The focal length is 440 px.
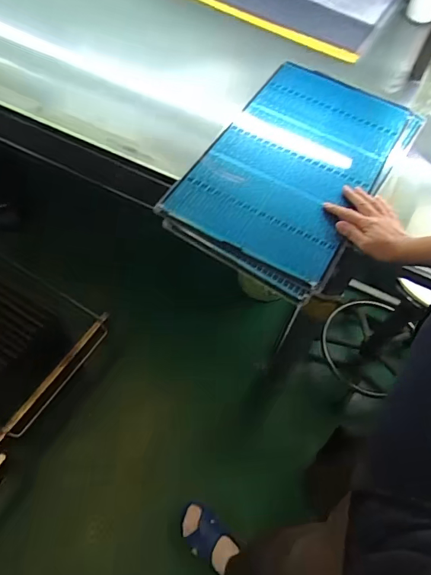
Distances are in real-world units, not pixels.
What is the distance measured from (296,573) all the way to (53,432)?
3.072ft

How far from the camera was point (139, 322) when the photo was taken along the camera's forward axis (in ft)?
4.099

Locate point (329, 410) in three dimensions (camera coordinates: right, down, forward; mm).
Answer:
(365, 392, 1399)

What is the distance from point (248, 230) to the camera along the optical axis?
2.307 ft

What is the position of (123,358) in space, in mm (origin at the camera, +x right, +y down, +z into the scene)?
(-270, 210, 1298)

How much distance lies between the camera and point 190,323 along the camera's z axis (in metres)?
1.276

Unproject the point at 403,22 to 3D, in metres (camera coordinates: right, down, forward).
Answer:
(0.441, -0.622, 1.041)

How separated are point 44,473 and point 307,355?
0.866 m

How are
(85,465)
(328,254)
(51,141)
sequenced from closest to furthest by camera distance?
(328,254) < (51,141) < (85,465)

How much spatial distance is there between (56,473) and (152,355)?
44.8cm

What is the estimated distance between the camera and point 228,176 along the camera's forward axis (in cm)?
75.6

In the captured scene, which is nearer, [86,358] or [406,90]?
[406,90]

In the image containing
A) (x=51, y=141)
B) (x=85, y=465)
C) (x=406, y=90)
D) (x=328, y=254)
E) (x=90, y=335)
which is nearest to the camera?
(x=328, y=254)

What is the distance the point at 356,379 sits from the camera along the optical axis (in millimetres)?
1388

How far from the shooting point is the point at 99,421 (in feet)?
4.379

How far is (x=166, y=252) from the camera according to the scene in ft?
3.531

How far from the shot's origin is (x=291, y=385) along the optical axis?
139.4 centimetres

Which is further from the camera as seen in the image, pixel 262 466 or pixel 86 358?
pixel 262 466

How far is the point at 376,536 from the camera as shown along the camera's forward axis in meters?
0.235

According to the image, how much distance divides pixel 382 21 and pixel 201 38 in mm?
467

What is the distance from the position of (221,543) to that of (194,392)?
42.7 centimetres

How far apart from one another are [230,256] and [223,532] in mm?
840
